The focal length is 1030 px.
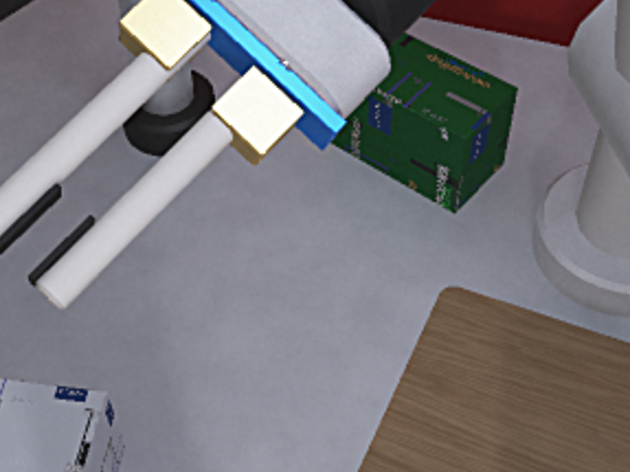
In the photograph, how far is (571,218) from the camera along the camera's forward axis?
0.745 meters

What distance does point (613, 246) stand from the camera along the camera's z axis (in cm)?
71.6

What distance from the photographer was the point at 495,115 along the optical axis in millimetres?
754

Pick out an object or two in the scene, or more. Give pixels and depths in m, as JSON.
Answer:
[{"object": "box", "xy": [9, 453], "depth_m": 0.589}]

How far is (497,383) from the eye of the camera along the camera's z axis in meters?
0.699

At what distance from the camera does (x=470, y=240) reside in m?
0.778
